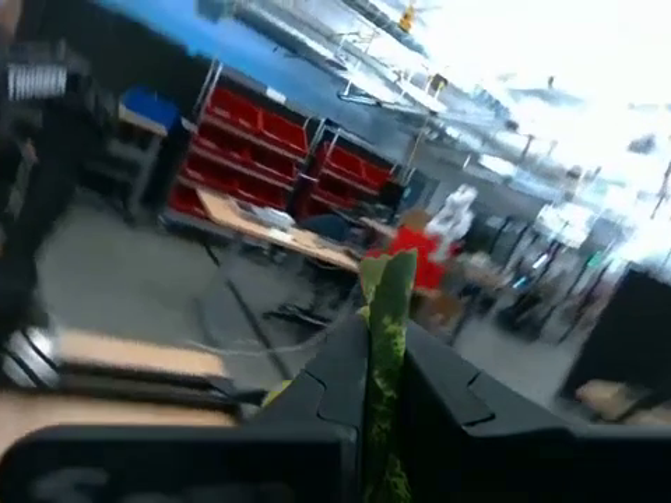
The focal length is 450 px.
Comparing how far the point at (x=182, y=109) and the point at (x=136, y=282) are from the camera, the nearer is the point at (x=136, y=282).
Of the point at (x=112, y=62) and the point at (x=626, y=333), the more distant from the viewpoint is the point at (x=112, y=62).
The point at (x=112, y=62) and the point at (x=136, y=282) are 7.2 ft apart.
